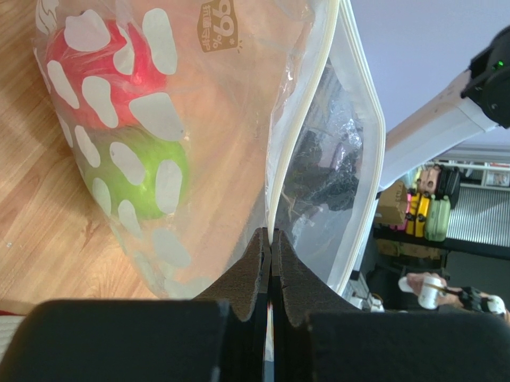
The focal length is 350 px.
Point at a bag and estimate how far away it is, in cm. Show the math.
Pixel: (439, 211)
Edge pixels: (433, 241), (442, 199)
Span in the image = √((442 − 433)² + (241 − 199)²) = 43 px
True span ≈ 51.7 cm
Depth = focal length × true span / span in the image = 350 × 51.7 / 43 = 420.8 cm
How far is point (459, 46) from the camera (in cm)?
64.3
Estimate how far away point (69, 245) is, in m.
0.28
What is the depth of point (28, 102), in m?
0.25
